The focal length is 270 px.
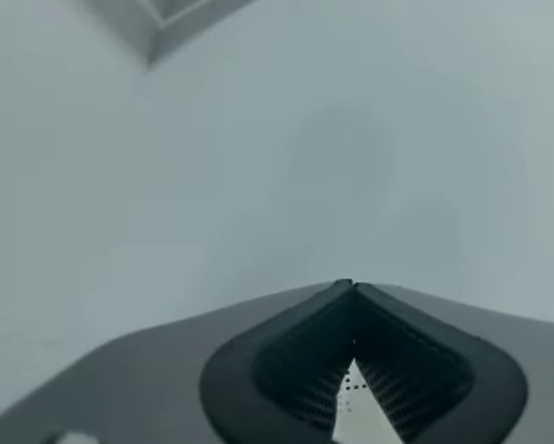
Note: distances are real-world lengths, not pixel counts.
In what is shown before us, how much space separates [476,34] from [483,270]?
79.2cm

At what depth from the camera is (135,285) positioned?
77.5 centimetres

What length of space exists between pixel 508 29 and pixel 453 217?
76.2 cm

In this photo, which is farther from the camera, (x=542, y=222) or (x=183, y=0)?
(x=183, y=0)

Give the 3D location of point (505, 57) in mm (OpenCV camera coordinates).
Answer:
(752, -529, 568)

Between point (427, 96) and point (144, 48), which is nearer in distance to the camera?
point (427, 96)

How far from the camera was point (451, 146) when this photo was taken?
0.622 metres

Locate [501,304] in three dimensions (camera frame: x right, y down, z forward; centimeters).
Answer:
(60.6, 27.5, 60.0)

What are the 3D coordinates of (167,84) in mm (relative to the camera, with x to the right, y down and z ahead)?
(-364, -410, 780)

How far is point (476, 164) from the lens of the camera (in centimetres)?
60.9

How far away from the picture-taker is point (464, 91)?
0.606 m

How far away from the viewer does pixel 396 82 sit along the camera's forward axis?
649mm

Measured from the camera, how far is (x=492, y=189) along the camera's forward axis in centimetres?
60.0

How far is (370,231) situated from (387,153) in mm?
217

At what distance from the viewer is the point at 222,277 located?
2.398ft

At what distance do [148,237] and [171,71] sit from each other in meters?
0.506

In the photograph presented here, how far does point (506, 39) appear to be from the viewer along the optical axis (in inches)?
22.05

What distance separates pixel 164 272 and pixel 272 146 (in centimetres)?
45.2

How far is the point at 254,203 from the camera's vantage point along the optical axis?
2.363 ft

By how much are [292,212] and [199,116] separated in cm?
38.9
